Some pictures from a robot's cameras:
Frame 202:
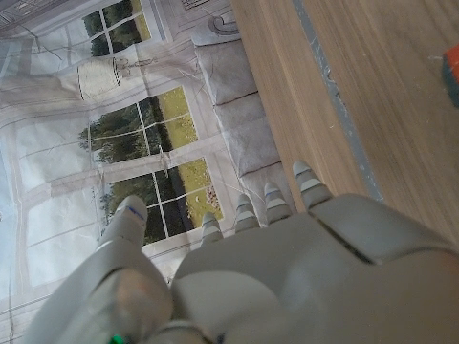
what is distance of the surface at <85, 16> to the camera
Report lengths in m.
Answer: 0.659 metres
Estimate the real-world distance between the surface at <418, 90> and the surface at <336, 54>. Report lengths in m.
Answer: 0.100 metres
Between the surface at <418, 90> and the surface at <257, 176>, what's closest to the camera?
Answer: the surface at <418, 90>
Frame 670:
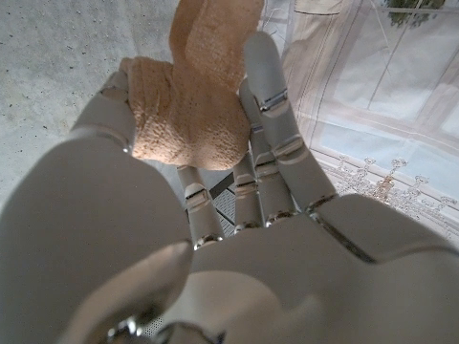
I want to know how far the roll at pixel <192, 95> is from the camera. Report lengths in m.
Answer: 0.101 metres
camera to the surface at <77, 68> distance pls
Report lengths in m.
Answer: 0.640 metres
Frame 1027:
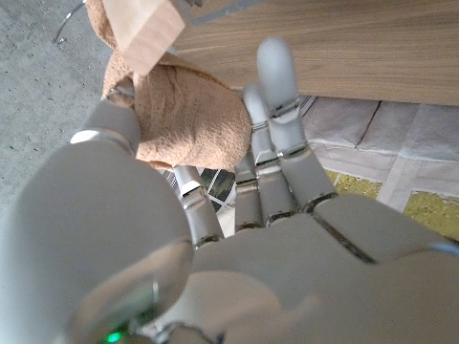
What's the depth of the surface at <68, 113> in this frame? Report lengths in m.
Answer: 0.691 metres
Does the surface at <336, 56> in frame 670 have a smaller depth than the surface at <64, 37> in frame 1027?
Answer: yes
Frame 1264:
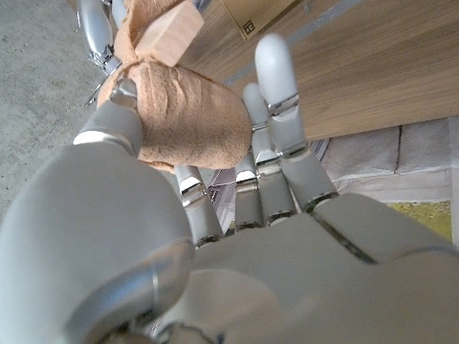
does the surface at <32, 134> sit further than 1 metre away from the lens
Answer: no
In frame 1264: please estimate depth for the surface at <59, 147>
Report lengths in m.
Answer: 0.648 metres
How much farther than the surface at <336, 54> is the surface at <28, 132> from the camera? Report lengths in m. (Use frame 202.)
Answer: 0.245 metres
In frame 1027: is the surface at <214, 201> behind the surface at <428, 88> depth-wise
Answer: yes
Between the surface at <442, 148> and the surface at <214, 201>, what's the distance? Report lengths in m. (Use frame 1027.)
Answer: 0.507 metres
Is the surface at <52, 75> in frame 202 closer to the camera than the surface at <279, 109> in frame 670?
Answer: no
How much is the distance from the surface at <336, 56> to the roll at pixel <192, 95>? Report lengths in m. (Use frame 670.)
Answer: 0.503 metres
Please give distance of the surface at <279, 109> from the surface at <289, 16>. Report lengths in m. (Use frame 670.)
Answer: 0.583 metres
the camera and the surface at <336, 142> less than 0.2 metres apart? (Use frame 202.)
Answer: no
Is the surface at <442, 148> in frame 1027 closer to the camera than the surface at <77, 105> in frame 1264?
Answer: yes
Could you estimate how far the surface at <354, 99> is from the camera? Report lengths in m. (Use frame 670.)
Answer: 0.479 metres
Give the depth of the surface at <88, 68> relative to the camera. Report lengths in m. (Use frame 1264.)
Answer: 0.713 metres
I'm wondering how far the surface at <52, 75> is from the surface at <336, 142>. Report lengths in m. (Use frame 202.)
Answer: 0.747 metres
